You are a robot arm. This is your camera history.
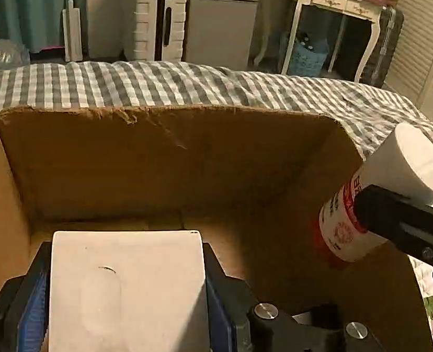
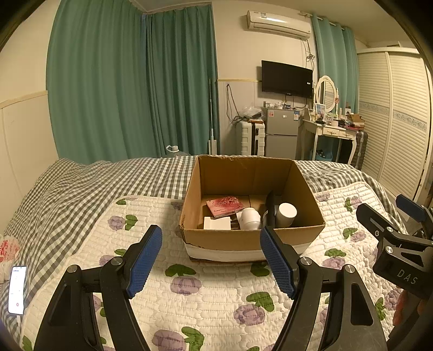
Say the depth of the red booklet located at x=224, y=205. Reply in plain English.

The red booklet located at x=224, y=205 sits about 352 mm away.

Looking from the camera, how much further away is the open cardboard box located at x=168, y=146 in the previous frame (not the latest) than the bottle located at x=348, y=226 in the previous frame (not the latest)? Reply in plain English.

Something like 44 mm.

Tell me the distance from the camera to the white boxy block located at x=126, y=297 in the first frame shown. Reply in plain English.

About 89 mm from the camera.

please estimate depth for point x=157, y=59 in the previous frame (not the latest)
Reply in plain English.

The depth is 1634 mm.

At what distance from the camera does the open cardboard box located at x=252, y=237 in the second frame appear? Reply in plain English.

It's about 213 mm away.

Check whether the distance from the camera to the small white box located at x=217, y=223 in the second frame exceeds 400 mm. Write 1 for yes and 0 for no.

0

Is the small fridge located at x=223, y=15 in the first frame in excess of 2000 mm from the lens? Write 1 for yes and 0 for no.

0

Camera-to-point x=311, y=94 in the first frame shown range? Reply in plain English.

The depth is 466 mm.

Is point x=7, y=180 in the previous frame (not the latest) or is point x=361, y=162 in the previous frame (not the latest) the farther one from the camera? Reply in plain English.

Point x=361, y=162 in the previous frame (not the latest) is more distant.

